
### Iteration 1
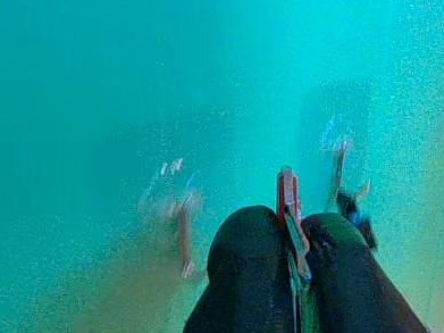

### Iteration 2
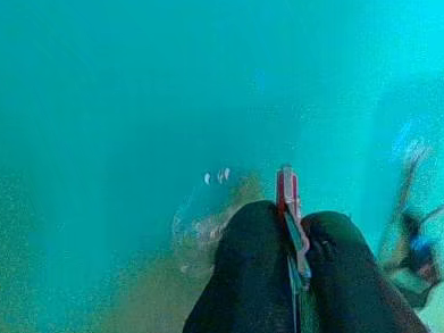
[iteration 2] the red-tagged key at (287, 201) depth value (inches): 4
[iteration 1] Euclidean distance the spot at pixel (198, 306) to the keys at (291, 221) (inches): 1
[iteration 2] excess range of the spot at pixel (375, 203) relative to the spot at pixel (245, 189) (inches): 2
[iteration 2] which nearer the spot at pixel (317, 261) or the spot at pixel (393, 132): spot at pixel (317, 261)
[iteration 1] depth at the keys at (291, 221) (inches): 3
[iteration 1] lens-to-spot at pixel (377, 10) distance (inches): 8
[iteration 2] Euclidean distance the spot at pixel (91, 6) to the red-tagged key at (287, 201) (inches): 2
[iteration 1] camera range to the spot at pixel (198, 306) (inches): 3
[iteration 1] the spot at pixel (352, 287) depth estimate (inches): 3
